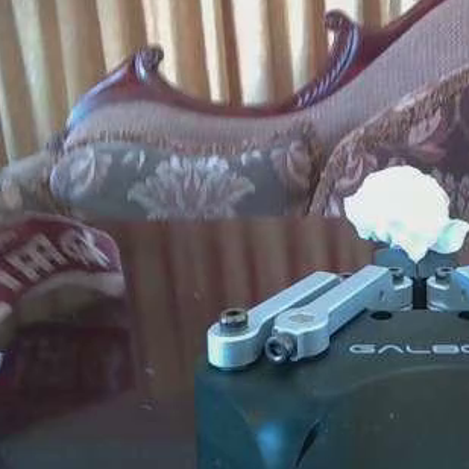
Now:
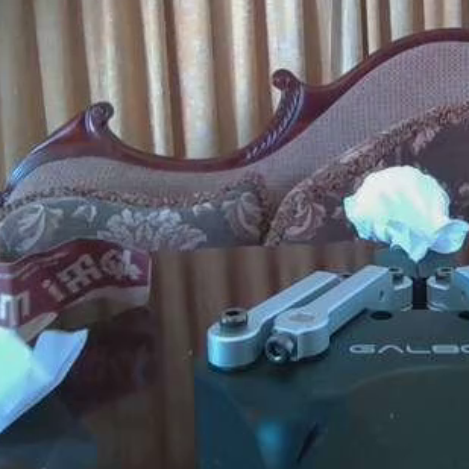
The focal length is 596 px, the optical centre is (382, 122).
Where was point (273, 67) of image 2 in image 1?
[328, 6]
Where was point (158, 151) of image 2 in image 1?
[213, 93]
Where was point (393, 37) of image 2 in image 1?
out of view
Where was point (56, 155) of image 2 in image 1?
[109, 100]
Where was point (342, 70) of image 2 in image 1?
[401, 9]
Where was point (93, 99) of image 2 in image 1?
[149, 40]
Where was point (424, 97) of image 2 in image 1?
out of view
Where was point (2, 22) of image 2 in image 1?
out of view
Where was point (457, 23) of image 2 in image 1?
out of view
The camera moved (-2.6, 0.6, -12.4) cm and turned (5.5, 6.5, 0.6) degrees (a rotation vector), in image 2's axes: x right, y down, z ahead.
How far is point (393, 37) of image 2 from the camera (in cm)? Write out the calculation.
Same point in image 1: out of view, so can't triangulate
Estimated depth: about 236.0 cm
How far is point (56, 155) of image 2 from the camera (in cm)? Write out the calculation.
Same point in image 1: (109, 100)
Lens distortion: small
Without the rotation = (109, 100) rotated by (-5.5, -6.5, -0.6) degrees = (22, 161)
Parallax in x = 22 - 56 = -34 px
Pixels from centre = 22 - 382 = -360 px
Depth = (focal length * move right - pixels from centre * move ahead) / parallax = (596 * (-2.6) - (-360) * (-12.4)) / (-34) = (-1549.6 - 4464) / (-34) = -6013.6 / (-34) = 176.9 cm
